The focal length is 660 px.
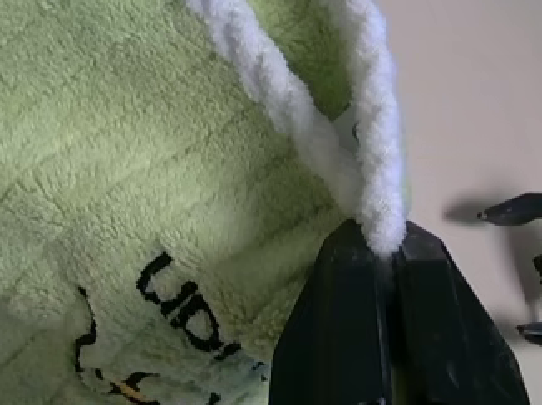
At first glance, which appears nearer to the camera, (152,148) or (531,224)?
(152,148)

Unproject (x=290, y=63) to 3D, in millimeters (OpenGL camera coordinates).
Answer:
(4, 27, -126)

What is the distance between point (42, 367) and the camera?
12.9cm

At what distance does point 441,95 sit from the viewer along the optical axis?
474mm

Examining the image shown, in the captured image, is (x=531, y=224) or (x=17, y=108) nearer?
(x=17, y=108)

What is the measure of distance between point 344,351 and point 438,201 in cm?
34.8

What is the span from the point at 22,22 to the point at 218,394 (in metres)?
0.076

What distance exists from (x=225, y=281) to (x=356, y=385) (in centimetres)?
4.7

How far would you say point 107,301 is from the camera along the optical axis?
0.395 feet

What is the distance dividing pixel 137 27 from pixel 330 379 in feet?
0.236

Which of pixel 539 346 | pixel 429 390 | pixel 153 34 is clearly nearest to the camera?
pixel 429 390

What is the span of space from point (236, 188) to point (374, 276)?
3.5 cm

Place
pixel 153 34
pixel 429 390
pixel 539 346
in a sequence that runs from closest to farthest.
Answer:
pixel 429 390
pixel 153 34
pixel 539 346

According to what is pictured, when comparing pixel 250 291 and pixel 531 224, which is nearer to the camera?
pixel 250 291

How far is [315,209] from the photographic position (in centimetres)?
12.1

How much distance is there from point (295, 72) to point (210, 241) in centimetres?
3.6

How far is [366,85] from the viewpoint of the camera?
116mm

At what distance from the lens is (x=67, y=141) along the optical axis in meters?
0.119

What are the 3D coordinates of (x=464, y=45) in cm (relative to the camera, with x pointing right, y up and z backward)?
(16.3, 13.2, -53.8)

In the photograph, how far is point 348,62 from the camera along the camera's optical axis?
0.397 feet

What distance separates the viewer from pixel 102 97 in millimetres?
119

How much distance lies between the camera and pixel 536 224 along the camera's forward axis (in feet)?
1.661

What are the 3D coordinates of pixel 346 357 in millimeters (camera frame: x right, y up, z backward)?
(9, -19, -82)
